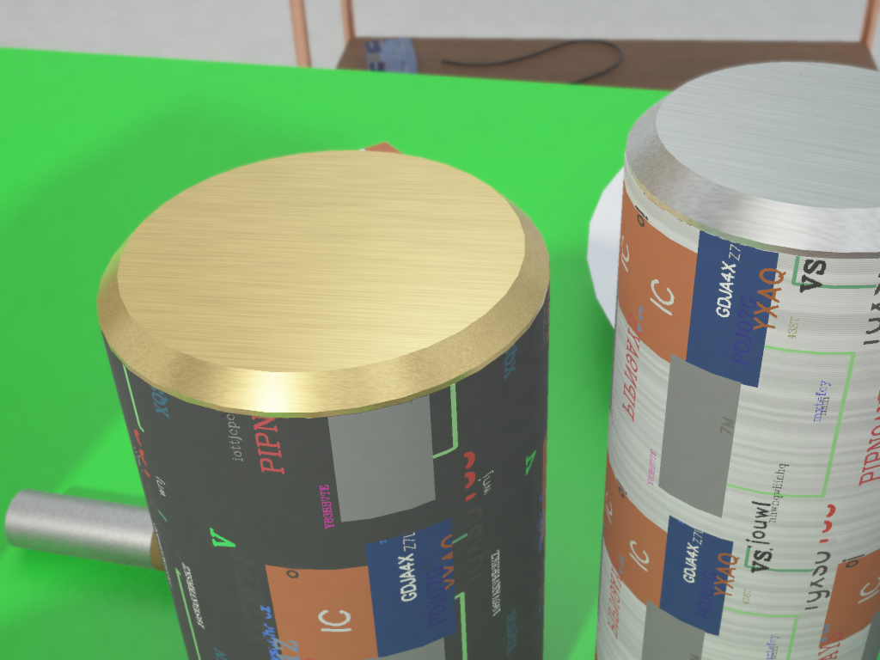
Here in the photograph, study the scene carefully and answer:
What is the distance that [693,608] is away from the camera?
0.633 ft

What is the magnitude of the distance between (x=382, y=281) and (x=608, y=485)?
5.7cm

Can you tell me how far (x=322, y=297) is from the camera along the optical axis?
0.178 m

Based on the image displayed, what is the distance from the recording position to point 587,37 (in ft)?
8.696

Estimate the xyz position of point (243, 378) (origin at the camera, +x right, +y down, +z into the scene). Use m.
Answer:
(-0.028, 0.007, 0.165)

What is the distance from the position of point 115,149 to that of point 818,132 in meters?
0.349

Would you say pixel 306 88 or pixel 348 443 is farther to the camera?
pixel 306 88

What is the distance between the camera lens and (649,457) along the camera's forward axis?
0.184 metres

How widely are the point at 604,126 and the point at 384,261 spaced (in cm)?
29.1

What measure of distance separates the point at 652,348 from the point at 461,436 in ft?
0.102

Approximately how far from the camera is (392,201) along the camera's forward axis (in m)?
0.201

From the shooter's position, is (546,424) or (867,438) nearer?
(867,438)

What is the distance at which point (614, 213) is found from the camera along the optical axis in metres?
0.365

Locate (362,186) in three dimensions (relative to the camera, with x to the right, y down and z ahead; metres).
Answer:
(-0.014, -0.025, 0.205)

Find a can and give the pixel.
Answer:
(340,409)

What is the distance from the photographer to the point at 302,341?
0.170m

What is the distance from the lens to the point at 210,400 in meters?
0.166

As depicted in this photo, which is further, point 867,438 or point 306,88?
point 306,88
